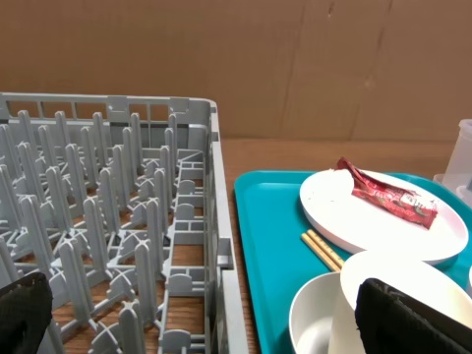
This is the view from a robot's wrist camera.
[INFO] left or right the red wrapper at [393, 198]: Right
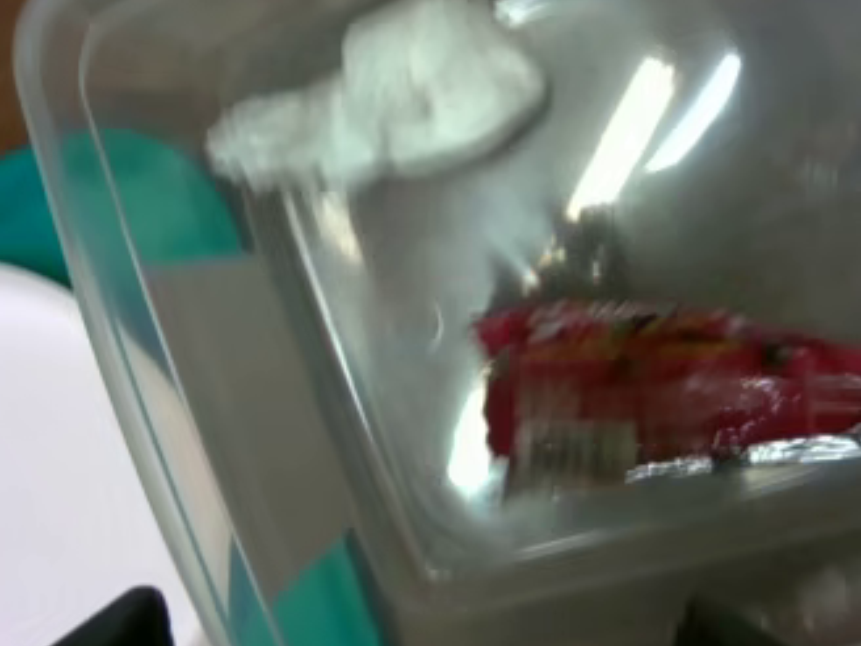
[INFO] left or right the red wrapper at [631, 384]: Right
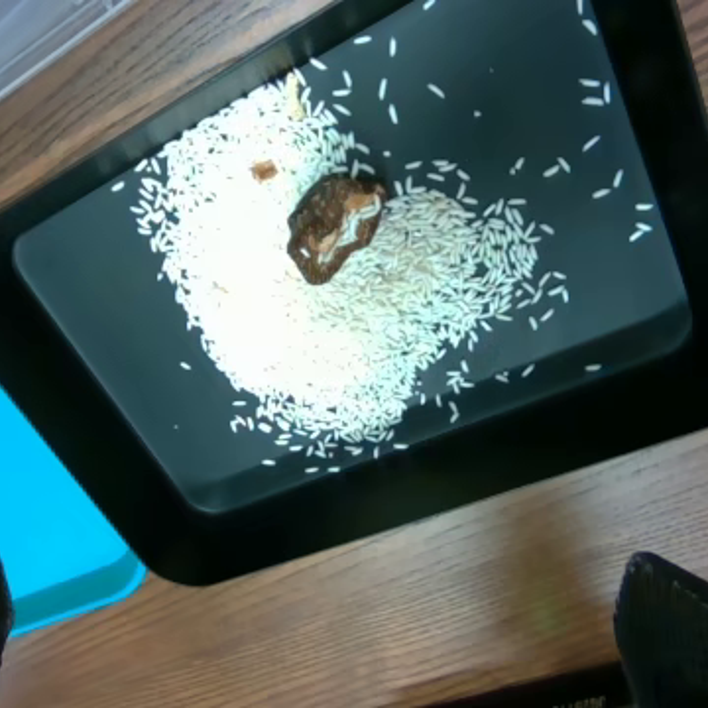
[INFO] left or right the black tray at [217, 518]: Left
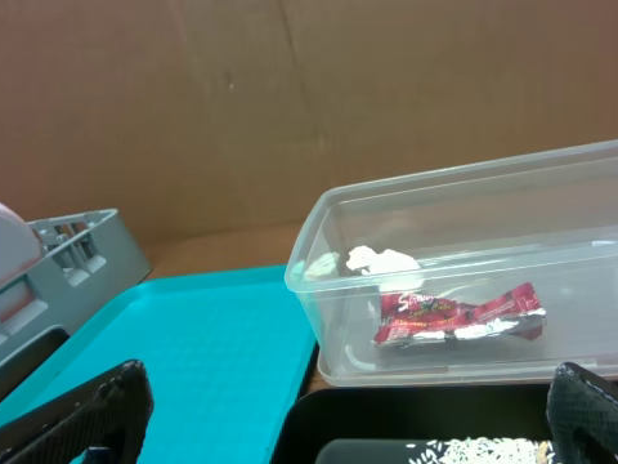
[INFO] left or right the red wrapper at [424, 320]: Right
